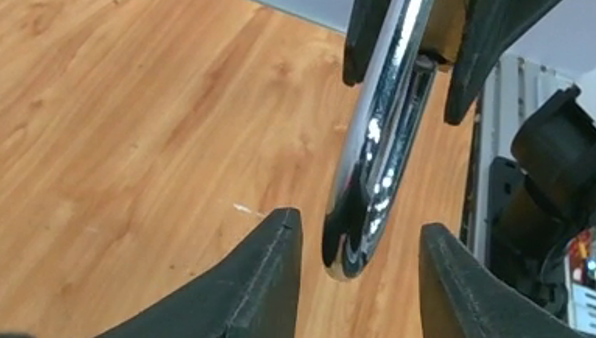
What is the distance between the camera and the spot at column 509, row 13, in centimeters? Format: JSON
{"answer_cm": 16.4}
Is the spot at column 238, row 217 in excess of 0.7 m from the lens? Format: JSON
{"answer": false}
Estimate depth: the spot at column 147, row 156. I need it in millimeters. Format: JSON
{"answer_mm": 555}
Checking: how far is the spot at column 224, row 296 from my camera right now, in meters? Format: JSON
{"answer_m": 0.095}
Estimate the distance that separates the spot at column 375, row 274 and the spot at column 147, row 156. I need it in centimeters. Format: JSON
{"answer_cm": 20.6}
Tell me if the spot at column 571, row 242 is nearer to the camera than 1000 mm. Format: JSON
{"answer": true}
